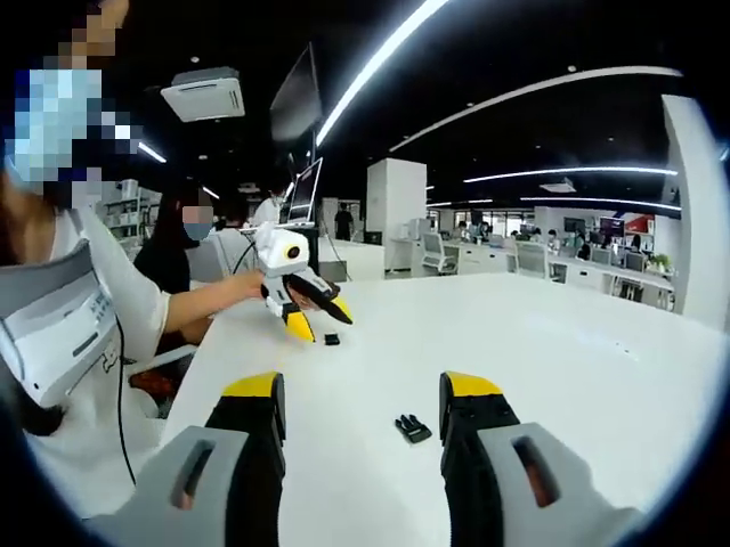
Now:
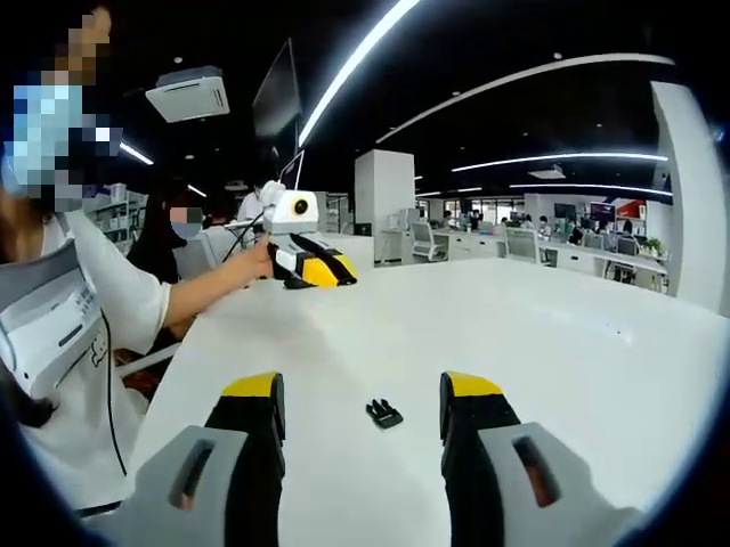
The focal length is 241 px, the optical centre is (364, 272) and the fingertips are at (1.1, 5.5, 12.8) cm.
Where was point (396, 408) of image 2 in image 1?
[424, 423]
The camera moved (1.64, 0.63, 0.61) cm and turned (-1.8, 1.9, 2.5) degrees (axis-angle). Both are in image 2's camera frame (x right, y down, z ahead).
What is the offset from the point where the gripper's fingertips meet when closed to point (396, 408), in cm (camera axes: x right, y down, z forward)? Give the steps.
Match in image 1: (424, 423)
Lens distortion: too large to triangulate
Depth by eye ≈ 18.4 cm
Right of the camera ≈ 2.8 cm
Down from the camera ≈ 11.8 cm
Offset = (right, down, depth) − fingertips = (2.8, 11.8, 18.4) − (1.1, 5.5, 12.8) = (1.7, 6.3, 5.6) cm
Between the fingers? no
